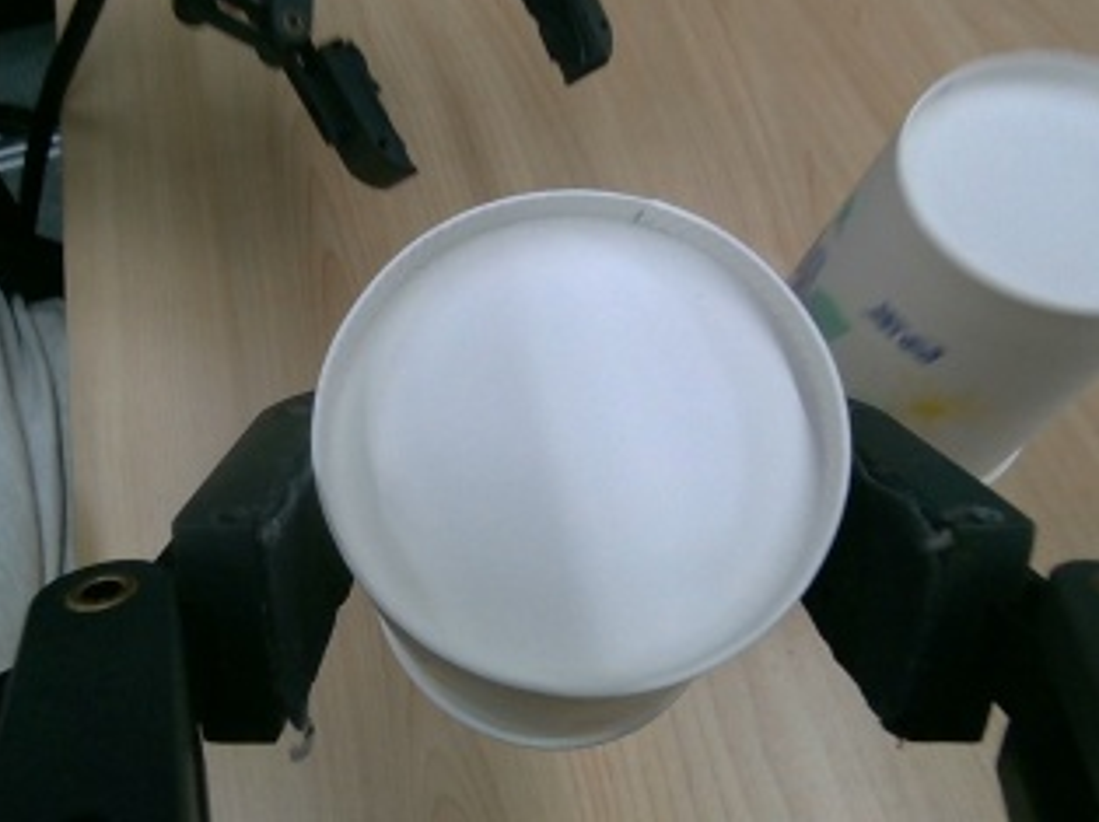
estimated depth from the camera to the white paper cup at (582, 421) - 3.1 inches
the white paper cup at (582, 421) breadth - 2.1 inches
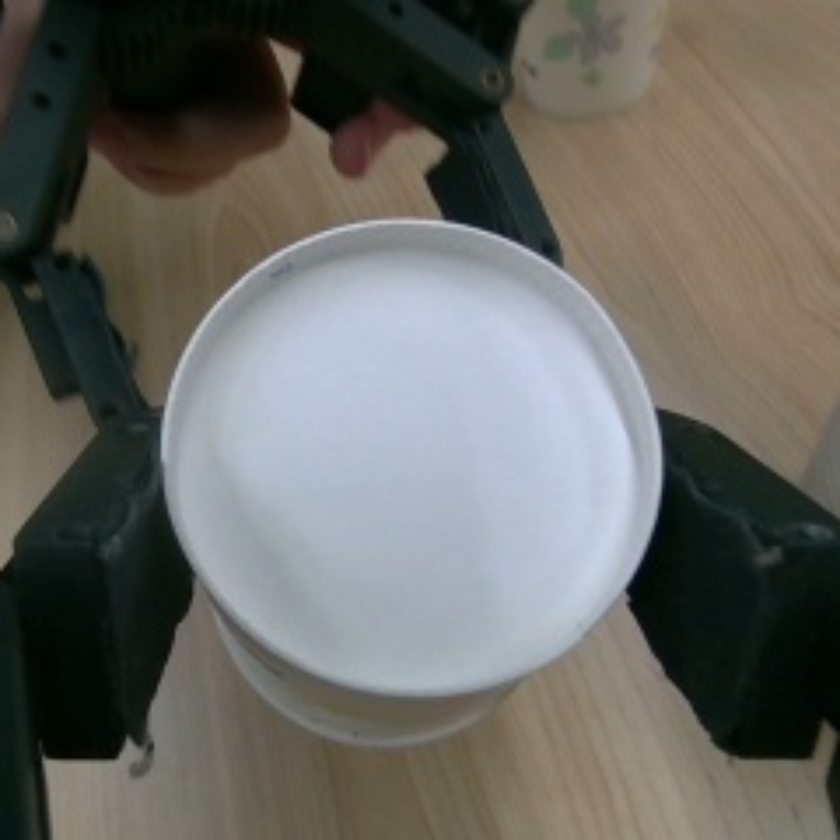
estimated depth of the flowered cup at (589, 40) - 11.4 inches
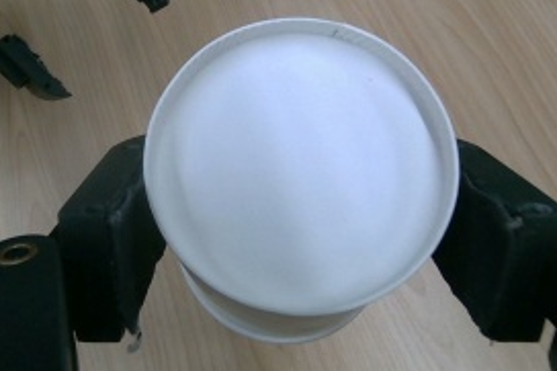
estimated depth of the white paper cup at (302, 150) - 3.1 inches
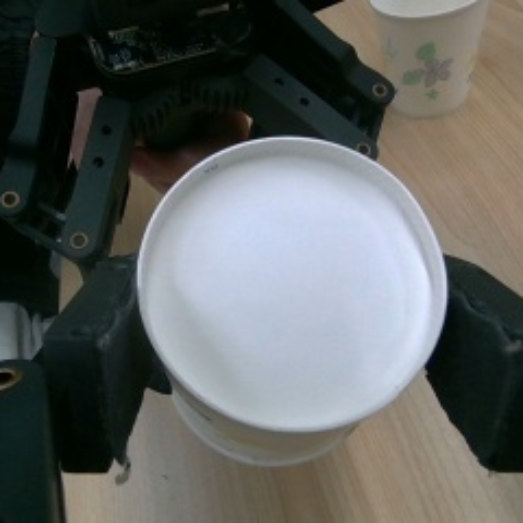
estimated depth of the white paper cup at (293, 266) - 3.5 inches
